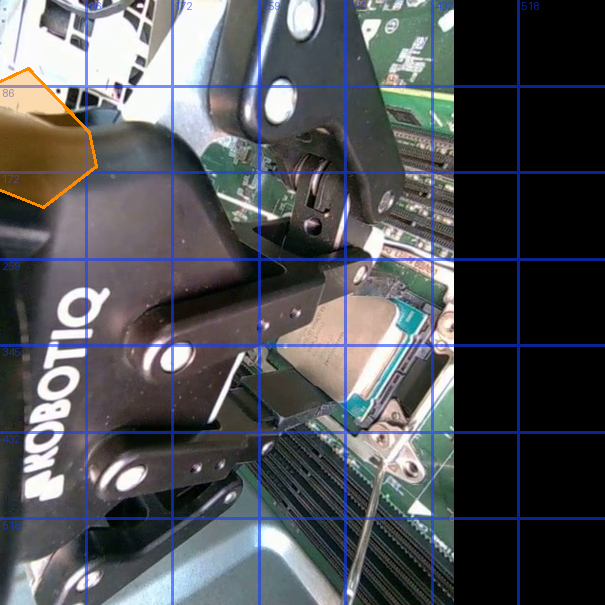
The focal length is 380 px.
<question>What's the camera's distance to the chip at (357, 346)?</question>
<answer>roughly 137mm</answer>
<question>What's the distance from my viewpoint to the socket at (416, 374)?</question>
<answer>roughly 128mm</answer>
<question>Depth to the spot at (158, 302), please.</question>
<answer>roughly 62mm</answer>
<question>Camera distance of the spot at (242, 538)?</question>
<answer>roughly 158mm</answer>
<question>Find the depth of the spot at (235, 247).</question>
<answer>roughly 71mm</answer>
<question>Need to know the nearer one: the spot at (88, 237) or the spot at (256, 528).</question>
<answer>the spot at (88, 237)</answer>
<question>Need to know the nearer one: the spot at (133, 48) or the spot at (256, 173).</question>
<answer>the spot at (256, 173)</answer>
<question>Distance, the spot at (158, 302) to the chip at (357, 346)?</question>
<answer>roughly 97mm</answer>
